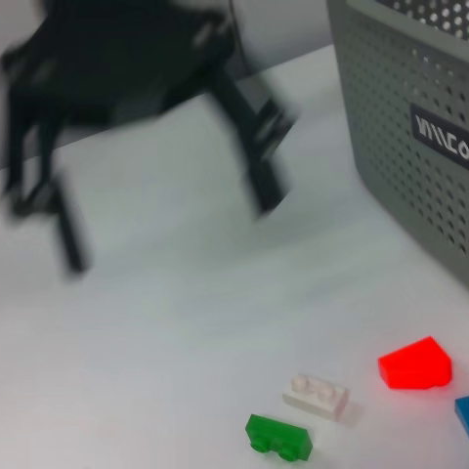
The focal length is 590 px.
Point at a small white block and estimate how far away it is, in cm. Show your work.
Location: (312, 395)
Endpoints: (289, 386), (344, 406)
Apparent span = sqrt((344 - 289)^2 + (406 - 386)^2) = 59 px
Actual span: about 3.1 cm
Depth = focal length * actual span / apparent span = 590 * 3.1 / 59 = 31.0 cm
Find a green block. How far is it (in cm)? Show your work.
Location: (270, 435)
Endpoints: (247, 431), (311, 449)
Apparent span = sqrt((311 - 247)^2 + (449 - 431)^2) = 66 px
Actual span: about 3.3 cm
Depth = focal length * actual span / apparent span = 590 * 3.3 / 66 = 29.5 cm
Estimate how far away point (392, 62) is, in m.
0.31
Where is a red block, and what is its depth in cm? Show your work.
Location: (420, 365)
Endpoints: (386, 382), (448, 356)
Apparent span = sqrt((448 - 386)^2 + (382 - 356)^2) = 67 px
Actual span: about 3.4 cm
Depth = focal length * actual span / apparent span = 590 * 3.4 / 67 = 29.9 cm
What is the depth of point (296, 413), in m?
0.32
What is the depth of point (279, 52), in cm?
70.3
